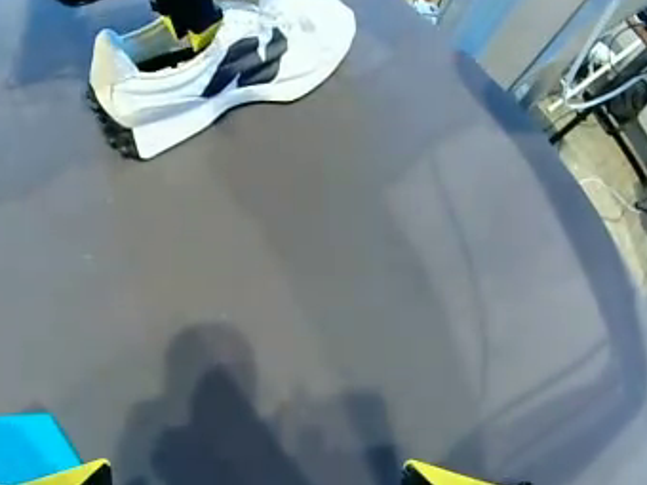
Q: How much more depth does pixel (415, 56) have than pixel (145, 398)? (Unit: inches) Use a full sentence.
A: Along the optical axis, pixel (415, 56) lies beyond pixel (145, 398) by 7.9 in.
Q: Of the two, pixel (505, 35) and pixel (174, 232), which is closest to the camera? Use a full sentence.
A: Comparing pixel (505, 35) and pixel (174, 232), the smaller distance from the camera belongs to pixel (174, 232).
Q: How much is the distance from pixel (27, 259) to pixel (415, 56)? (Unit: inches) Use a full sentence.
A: The direct distance between pixel (27, 259) and pixel (415, 56) works out to 19.4 in.
